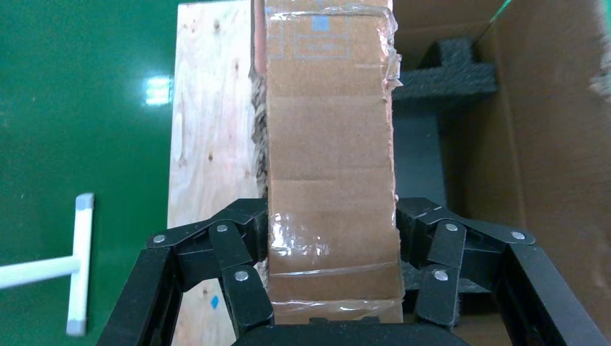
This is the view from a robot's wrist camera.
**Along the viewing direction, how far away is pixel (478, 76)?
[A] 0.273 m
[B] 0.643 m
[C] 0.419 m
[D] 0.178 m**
C

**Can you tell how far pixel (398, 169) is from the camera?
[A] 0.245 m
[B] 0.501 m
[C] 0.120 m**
B

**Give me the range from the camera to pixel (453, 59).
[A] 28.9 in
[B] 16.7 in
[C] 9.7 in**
B

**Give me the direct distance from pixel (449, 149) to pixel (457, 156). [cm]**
1.8 cm.

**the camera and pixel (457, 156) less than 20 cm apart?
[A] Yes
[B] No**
B

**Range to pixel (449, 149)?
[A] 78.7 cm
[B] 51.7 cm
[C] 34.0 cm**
B

